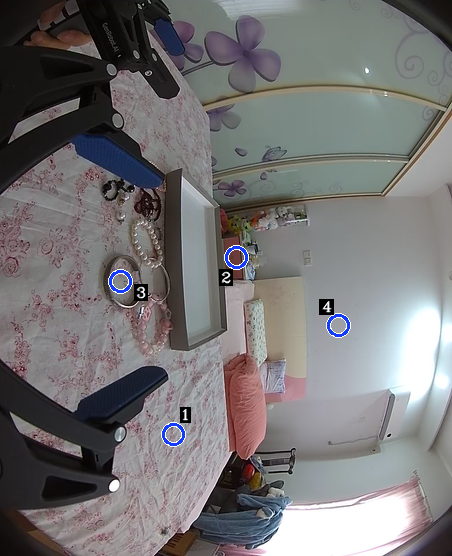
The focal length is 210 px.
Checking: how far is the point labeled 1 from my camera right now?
About 0.29 metres from the camera.
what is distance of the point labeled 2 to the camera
About 2.17 metres from the camera.
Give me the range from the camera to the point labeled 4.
I'd say 2.17 metres.
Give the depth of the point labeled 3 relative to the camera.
The point labeled 3 sits about 0.25 metres away.
